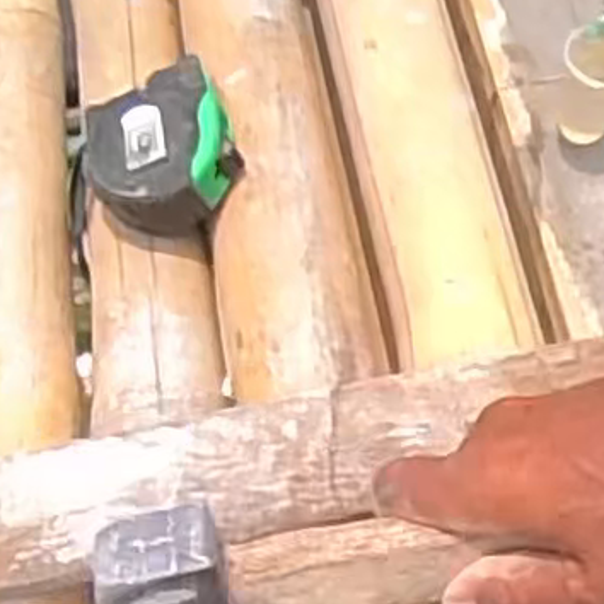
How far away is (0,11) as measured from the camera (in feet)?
2.29

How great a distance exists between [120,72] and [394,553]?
15.56 inches

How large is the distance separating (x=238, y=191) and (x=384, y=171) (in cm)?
7.8

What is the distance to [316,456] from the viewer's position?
51.4 cm

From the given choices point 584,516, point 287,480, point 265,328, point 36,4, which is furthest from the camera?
point 36,4

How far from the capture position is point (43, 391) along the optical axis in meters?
0.60

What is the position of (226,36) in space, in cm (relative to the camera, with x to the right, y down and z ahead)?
(-4.4, -15.3, 67.1)

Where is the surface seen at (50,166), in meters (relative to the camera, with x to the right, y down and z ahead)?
(-0.141, -0.077, 0.667)

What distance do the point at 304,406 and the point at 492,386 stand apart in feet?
0.27

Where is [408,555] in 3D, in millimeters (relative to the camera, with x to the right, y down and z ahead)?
(33, 78, 367)

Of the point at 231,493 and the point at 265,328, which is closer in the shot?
the point at 231,493

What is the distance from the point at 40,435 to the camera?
59.7 centimetres

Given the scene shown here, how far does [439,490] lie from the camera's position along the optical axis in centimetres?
35.6

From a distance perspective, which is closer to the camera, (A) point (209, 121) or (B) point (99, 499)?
(B) point (99, 499)

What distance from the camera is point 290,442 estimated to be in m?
0.52

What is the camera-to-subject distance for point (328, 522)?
51.3cm

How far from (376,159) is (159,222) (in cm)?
12.0

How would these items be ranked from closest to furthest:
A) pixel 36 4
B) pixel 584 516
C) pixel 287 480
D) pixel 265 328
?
pixel 584 516, pixel 287 480, pixel 265 328, pixel 36 4

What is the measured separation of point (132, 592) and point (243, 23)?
1.346 ft

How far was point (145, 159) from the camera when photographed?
1.963ft

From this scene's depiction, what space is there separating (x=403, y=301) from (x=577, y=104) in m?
0.94

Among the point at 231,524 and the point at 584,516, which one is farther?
the point at 231,524

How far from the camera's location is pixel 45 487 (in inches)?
20.65
